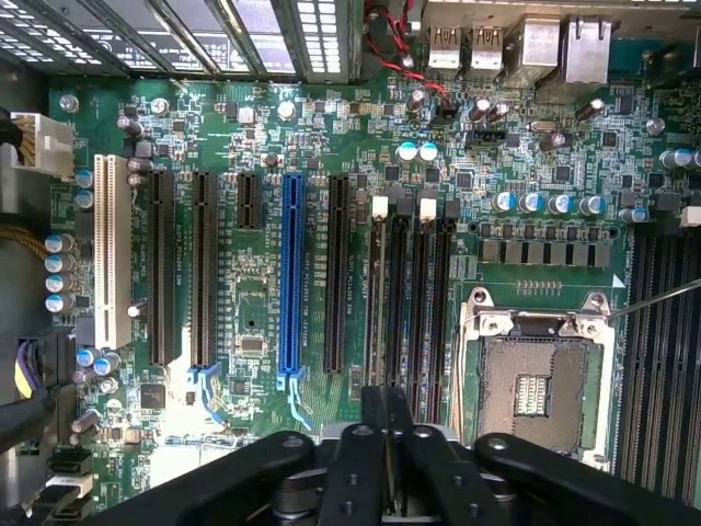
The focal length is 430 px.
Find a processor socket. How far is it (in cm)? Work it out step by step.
Pixel: (537, 379)
Edge pixels: (479, 376), (611, 381)
Size in pixels = sqrt((611 - 479)^2 + (381 - 376)^2) = 132 px
Actual size ≈ 6.4 cm
Distance = focal length * actual size / size in pixels = 430 * 6.4 / 132 = 20.8 cm
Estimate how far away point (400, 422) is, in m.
0.119
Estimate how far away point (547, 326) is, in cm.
20.1
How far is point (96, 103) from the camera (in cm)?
19.7
